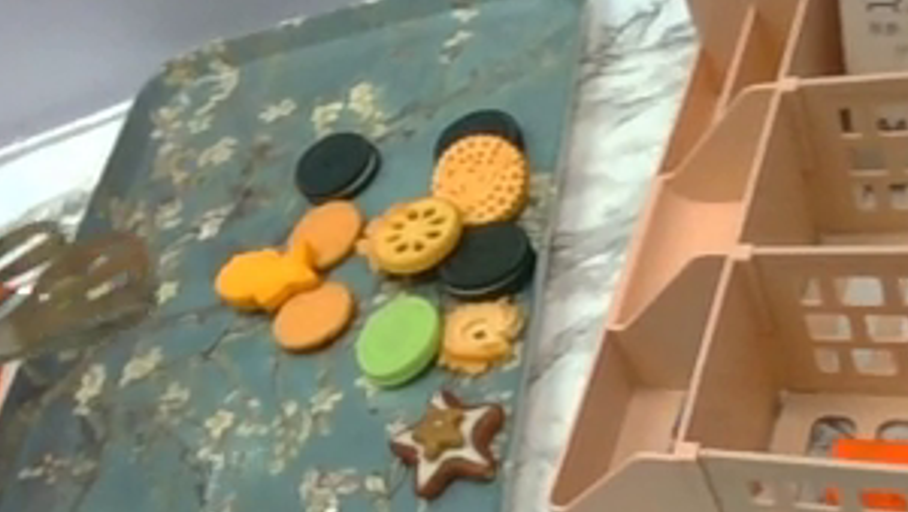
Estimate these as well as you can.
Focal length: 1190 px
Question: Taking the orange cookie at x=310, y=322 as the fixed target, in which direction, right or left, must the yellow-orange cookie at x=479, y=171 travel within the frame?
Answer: left

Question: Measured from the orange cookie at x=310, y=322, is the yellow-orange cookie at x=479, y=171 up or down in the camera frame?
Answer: up

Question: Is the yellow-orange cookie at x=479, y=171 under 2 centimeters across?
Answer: No

